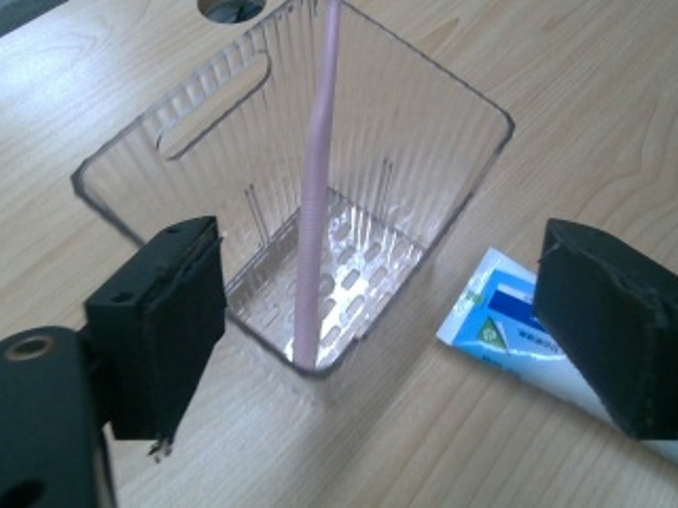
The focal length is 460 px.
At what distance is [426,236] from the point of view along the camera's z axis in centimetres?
23.4

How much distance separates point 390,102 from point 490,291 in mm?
105

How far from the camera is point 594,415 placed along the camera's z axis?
206 mm

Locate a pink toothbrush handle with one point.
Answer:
(312, 212)

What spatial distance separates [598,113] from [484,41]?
92 mm

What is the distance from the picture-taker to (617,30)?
32.6cm

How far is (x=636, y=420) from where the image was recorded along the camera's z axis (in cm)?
7.5

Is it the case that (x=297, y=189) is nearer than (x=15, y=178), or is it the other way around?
(x=297, y=189)

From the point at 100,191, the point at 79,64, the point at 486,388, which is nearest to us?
the point at 100,191

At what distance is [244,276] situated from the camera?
238 millimetres

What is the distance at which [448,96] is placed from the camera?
16.1 centimetres

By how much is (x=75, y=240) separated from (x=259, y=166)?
121 mm

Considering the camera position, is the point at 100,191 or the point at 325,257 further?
the point at 325,257

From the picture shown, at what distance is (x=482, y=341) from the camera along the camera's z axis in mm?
211

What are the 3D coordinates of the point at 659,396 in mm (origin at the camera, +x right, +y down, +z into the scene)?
(52, 23, 73)

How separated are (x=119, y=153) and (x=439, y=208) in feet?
0.438

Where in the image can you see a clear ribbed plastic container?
(168, 138)

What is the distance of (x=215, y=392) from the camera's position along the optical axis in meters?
0.214

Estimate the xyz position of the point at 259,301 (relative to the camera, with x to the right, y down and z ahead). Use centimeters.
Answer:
(-4.0, 2.4, 23.3)
